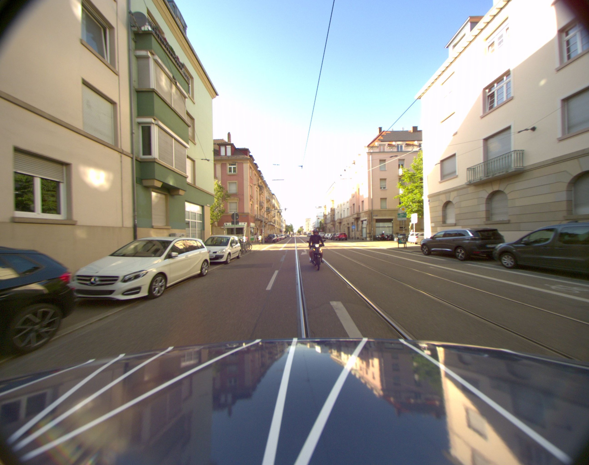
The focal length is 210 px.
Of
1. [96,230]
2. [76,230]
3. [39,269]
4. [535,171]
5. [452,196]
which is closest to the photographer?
[39,269]

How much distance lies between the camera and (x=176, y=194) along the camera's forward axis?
12.6m

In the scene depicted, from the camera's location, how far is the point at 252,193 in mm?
37747

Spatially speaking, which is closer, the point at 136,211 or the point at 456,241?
the point at 136,211

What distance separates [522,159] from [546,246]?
281 inches

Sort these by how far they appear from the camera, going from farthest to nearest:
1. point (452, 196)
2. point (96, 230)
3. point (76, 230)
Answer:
point (452, 196) → point (96, 230) → point (76, 230)

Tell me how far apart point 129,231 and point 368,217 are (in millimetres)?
32569

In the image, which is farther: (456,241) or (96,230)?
(456,241)

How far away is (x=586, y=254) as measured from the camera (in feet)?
19.7

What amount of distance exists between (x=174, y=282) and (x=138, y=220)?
6074mm

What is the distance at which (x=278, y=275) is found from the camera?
27.6 feet

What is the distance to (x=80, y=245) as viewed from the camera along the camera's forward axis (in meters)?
7.33

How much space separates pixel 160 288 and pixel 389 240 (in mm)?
31849

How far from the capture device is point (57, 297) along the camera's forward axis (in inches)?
128

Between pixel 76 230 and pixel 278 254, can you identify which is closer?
pixel 76 230

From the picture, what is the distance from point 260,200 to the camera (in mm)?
45782

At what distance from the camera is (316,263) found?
898cm

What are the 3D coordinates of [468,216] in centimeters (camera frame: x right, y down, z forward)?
(1230, -127, 1475)

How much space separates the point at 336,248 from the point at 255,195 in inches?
978

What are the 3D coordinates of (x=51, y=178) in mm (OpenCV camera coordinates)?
(-7892, -1829, 6670)

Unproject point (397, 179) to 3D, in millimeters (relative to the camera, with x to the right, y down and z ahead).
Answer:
(16954, -9264, 34356)

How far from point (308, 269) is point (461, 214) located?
13617 millimetres

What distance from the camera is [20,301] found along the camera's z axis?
276 cm
